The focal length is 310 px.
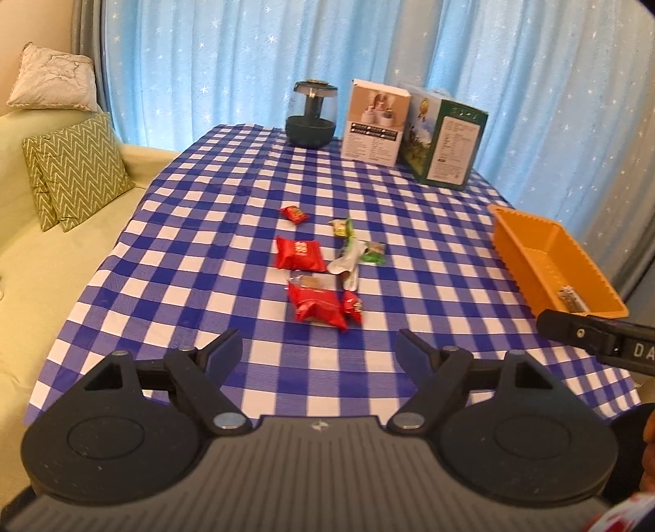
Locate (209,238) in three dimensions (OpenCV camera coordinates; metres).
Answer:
(-0.150, -0.028, 0.401)

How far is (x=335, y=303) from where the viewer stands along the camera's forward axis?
0.315 metres

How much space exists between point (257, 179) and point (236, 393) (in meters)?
0.399

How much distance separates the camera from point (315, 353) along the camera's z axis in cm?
29.2

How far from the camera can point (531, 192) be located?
0.885 m

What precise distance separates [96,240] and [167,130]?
1.913ft

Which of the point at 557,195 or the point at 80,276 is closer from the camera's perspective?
the point at 80,276

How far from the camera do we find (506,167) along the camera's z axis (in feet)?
2.914

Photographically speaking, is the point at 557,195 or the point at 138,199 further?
the point at 138,199

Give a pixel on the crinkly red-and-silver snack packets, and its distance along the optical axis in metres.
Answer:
[317,305], 0.301 metres

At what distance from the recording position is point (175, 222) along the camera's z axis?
416 millimetres

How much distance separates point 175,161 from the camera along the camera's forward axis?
1.870 feet

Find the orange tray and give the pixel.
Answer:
(532, 249)

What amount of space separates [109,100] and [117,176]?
440 mm

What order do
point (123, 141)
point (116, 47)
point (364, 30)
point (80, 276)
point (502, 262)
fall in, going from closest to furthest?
point (502, 262) → point (80, 276) → point (364, 30) → point (116, 47) → point (123, 141)

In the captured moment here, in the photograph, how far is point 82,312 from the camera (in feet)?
0.869

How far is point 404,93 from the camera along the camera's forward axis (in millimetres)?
614

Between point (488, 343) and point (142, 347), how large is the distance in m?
0.390

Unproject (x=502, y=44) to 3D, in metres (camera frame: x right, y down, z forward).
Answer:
(0.543, -0.635, 0.614)
